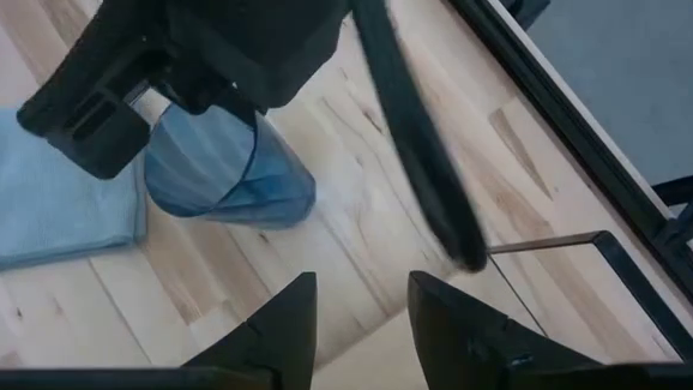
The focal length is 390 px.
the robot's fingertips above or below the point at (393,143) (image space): below
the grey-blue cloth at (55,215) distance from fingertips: 35.6cm
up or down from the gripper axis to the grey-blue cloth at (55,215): down
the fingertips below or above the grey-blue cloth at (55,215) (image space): below
